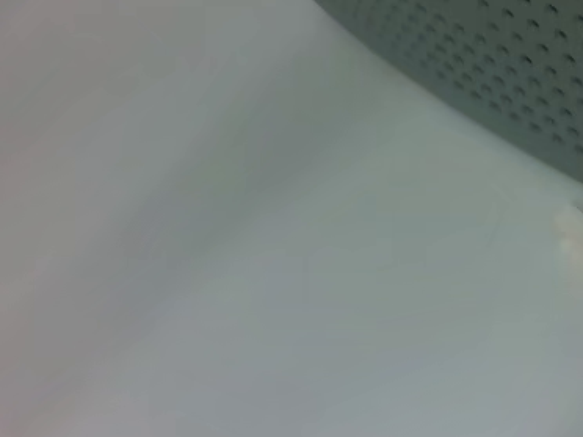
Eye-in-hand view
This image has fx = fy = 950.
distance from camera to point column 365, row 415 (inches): 13.8
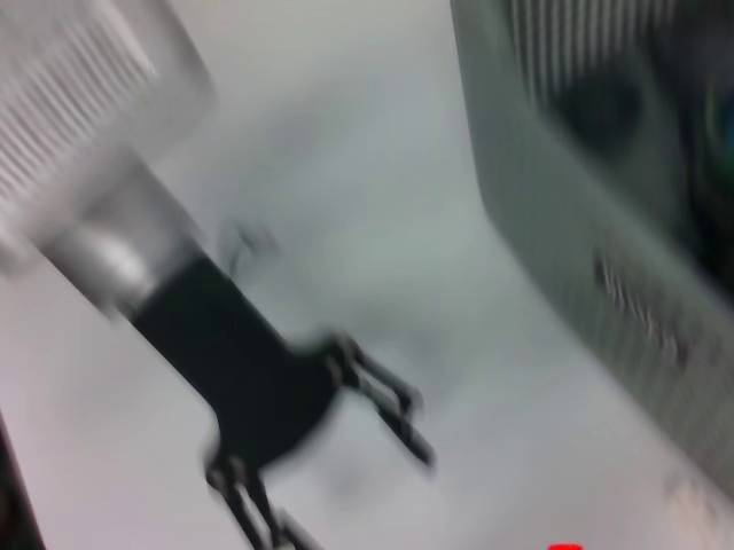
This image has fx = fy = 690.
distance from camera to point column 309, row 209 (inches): 18.8
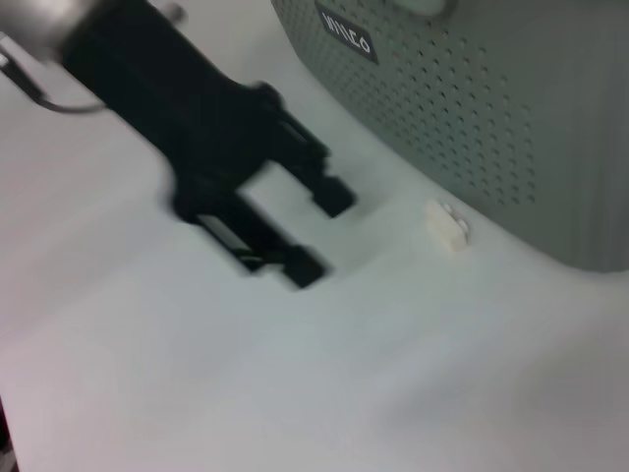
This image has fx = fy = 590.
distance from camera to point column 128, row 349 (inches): 15.7
